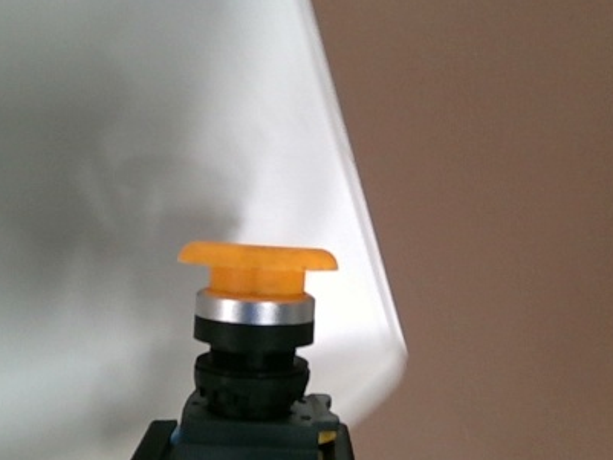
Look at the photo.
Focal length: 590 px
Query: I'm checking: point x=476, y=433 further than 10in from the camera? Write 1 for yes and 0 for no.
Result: 1
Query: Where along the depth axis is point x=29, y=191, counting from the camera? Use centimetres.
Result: 15.1cm
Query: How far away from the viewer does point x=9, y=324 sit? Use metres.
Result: 0.150m
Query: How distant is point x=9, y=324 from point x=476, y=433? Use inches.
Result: 16.2in
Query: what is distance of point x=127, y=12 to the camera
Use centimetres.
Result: 15.1cm
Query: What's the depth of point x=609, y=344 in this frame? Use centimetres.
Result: 49.0cm
